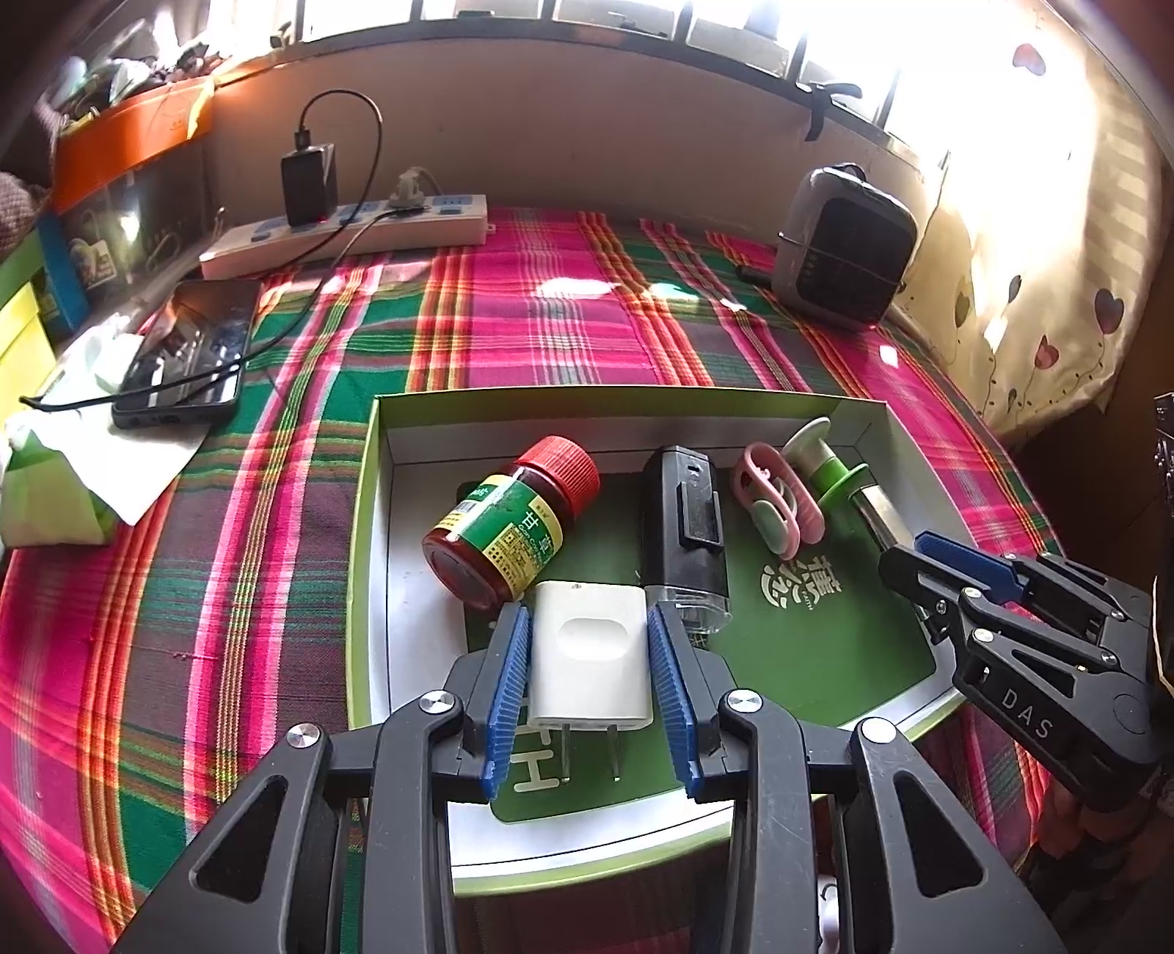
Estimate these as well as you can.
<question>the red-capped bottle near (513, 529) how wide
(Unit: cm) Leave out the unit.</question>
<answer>3.0</answer>
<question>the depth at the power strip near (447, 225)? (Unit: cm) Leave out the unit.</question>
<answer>28.8</answer>
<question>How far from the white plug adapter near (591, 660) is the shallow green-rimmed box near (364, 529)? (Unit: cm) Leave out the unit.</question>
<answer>7.2</answer>
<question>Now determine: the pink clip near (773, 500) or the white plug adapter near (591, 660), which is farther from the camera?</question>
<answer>pink clip</answer>
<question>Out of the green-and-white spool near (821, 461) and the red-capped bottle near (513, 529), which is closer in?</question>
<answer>red-capped bottle</answer>
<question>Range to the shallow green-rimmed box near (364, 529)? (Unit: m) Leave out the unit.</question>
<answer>0.116</answer>
